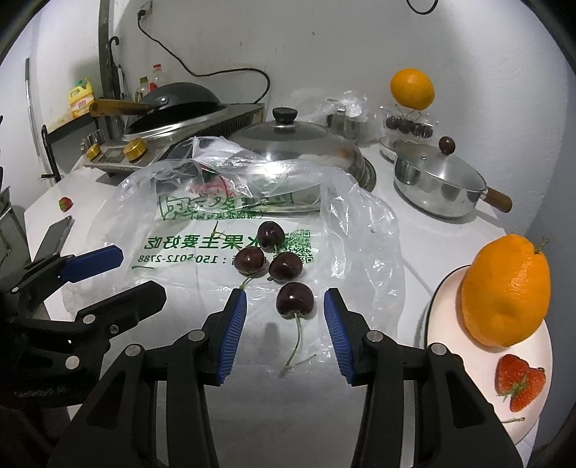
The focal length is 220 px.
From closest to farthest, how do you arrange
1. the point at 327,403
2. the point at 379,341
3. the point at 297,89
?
the point at 379,341, the point at 327,403, the point at 297,89

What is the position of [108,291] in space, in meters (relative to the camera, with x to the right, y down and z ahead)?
(-0.189, 0.060, 0.178)

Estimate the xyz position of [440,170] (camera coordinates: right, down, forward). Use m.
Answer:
(0.216, -0.092, 0.243)

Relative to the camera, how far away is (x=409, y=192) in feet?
0.932

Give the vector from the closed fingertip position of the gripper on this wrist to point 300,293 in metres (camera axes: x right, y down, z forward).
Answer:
(0.011, 0.006, 0.034)

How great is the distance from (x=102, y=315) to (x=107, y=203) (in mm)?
141

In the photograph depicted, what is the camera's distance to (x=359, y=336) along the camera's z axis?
7.9 cm

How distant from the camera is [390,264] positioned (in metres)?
0.142

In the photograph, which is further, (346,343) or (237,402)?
(237,402)

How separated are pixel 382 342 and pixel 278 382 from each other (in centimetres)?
9.5

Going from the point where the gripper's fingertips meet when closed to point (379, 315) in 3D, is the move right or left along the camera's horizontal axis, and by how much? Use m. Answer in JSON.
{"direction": "right", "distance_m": 0.060}

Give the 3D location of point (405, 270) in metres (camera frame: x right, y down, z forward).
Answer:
(0.125, 0.035, 0.205)

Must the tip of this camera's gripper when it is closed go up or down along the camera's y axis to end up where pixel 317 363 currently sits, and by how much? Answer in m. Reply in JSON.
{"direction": "down", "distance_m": 0.055}

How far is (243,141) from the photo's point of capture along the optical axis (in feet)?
1.066

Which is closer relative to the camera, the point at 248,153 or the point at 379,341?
the point at 379,341

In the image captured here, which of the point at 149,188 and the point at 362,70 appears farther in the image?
the point at 362,70

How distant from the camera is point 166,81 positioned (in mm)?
603

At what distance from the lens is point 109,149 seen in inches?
13.68

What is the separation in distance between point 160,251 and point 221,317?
17.8cm

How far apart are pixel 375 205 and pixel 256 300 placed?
0.434ft

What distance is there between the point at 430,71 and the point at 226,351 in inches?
25.70

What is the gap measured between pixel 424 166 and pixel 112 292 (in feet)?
1.340

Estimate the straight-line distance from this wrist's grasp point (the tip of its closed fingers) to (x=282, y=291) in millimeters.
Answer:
38

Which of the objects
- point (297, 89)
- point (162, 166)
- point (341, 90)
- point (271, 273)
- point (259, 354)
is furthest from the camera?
point (297, 89)

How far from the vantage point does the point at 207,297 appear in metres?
0.184

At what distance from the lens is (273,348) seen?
5.92 inches

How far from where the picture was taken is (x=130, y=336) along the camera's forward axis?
0.146 m
